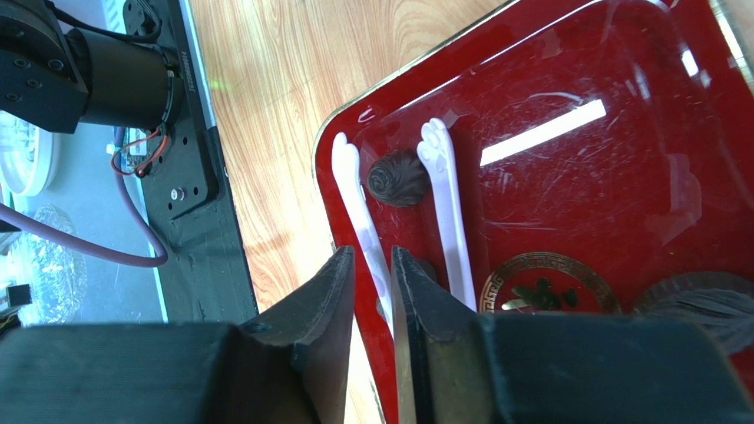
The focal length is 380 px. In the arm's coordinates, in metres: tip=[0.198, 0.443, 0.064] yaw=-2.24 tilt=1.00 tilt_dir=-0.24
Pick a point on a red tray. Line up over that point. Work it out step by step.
Red tray: pixel (619, 176)
Spot straight below the gripper: (421, 244)
Error right in the picture ≈ 0.082 m
Error up in the picture ≈ 0.030 m
Picture right, in the arm's axes = (cos(yaw), sin(yaw)) = (cos(-2.24), sin(-2.24)) = (-0.620, -0.784)
Picture up, in the arm's axes = (-sin(yaw), cos(yaw)) = (0.784, -0.620)
Move = error right × picture right + error up × picture up = 0.082 × (-0.620, -0.784) + 0.030 × (0.784, -0.620) = (-0.027, -0.083) m
Goal = tip + move = (0.198, 0.443) + (-0.027, -0.083) = (0.171, 0.360) m
Length of the move = √((-0.027)² + (-0.083)²) = 0.087 m
Lined up before moving (within 0.02 m)? 0.087 ≥ 0.02, so no
